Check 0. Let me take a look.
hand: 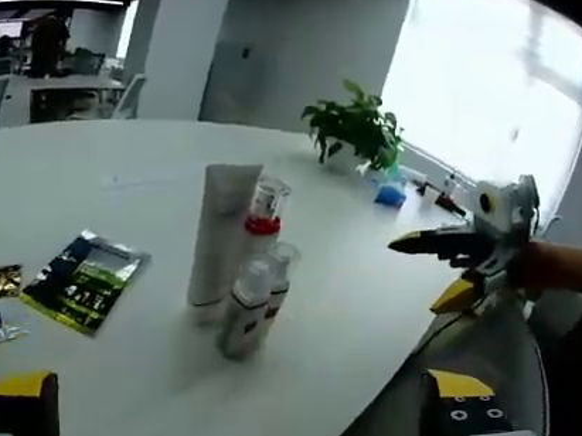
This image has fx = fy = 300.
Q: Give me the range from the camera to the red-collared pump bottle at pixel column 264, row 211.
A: 11.6 in
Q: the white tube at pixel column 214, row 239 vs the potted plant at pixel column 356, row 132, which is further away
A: the potted plant
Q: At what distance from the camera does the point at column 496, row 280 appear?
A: 9.9 in
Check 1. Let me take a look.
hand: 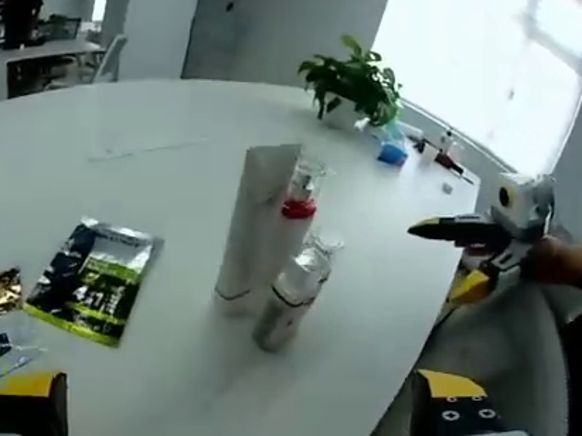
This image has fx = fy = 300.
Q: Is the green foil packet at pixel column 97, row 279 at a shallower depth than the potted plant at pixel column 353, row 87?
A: yes
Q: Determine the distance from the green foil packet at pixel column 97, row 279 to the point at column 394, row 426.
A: 14.1 in
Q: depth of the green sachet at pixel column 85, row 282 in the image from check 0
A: 11.4 in
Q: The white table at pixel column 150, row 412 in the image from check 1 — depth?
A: 7.3 in
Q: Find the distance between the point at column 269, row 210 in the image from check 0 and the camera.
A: 11.7 in
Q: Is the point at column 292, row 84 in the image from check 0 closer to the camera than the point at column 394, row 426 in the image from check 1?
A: no
